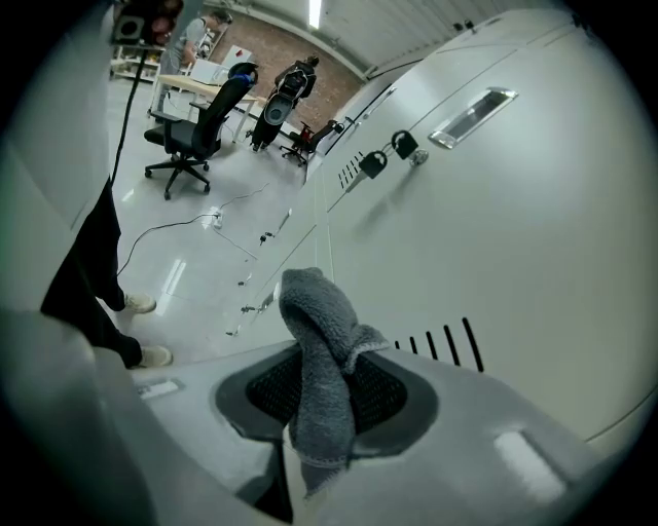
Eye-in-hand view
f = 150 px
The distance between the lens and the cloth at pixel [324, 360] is 8.1 cm.
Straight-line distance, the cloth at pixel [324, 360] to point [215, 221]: 146.1 cm.
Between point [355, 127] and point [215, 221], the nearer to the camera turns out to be point [355, 127].
